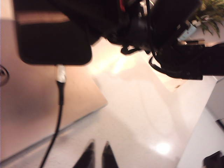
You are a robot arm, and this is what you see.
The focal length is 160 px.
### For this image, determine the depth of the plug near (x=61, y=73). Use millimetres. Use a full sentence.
The plug near (x=61, y=73) sits 173 millimeters from the camera.

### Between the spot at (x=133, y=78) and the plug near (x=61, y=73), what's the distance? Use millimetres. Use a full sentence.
Going straight from the spot at (x=133, y=78) to the plug near (x=61, y=73) covers 325 millimeters.

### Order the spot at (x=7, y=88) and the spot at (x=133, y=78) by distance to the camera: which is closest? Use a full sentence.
Of the spot at (x=7, y=88) and the spot at (x=133, y=78), the shallower in depth is the spot at (x=7, y=88).

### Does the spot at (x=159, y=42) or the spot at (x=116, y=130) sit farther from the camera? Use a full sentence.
When the spot at (x=159, y=42) and the spot at (x=116, y=130) are compared by camera distance, the farther is the spot at (x=116, y=130).

